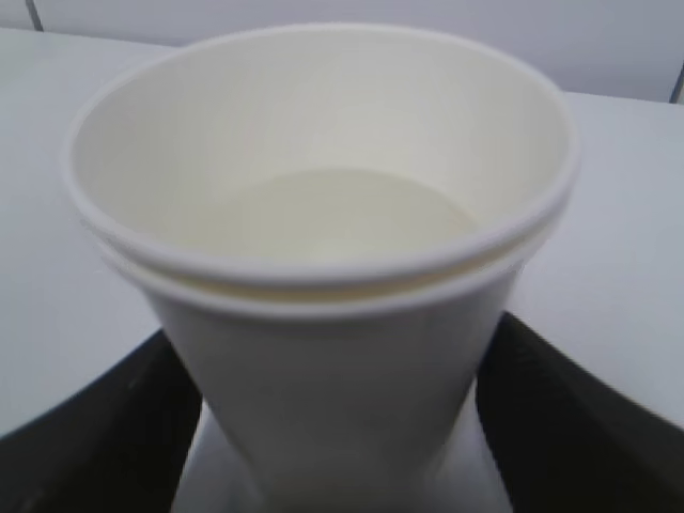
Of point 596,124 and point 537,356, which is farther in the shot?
point 596,124

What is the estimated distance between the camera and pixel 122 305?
0.170 metres

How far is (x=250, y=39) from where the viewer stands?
106mm

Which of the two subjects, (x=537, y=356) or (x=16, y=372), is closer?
(x=537, y=356)

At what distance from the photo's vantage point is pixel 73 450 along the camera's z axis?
0.069 m

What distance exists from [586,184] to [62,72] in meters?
0.295

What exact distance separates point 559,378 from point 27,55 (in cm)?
37.2

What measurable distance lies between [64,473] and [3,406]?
10.0cm

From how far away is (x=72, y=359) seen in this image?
0.154 m

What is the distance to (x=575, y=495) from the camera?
7.7cm

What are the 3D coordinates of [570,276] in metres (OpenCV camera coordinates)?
(0.075, 0.013, 0.175)

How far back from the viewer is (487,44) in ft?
0.953

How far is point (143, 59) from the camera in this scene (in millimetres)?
326

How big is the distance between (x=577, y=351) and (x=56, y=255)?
176 millimetres

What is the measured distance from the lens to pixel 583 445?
75mm

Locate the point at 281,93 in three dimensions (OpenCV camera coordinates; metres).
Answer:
(-0.013, -0.031, 0.112)

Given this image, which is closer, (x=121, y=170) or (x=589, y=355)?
(x=121, y=170)

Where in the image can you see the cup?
(322, 354)
